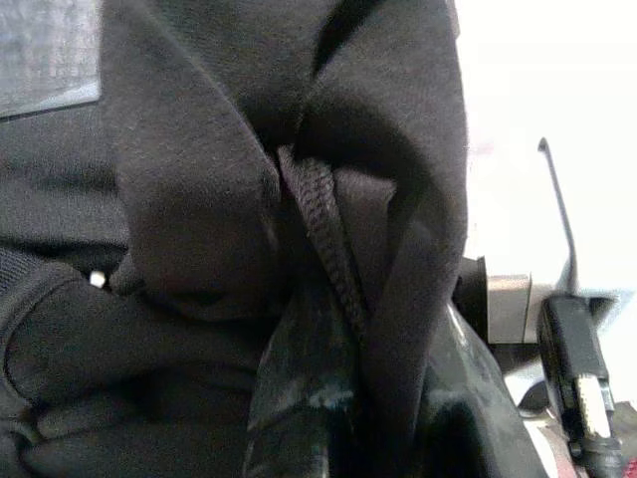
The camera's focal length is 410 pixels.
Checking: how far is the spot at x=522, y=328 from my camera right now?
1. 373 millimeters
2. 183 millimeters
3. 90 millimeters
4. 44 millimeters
3
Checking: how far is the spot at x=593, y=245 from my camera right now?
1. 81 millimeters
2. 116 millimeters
1
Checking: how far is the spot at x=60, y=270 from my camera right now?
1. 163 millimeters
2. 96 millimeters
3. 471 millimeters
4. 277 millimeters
2
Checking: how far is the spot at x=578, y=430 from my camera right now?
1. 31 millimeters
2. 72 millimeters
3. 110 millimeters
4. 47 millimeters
2
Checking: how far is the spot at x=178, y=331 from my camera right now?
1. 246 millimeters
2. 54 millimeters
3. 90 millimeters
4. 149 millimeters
3
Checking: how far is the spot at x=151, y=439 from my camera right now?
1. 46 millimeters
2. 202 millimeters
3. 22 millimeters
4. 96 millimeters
4
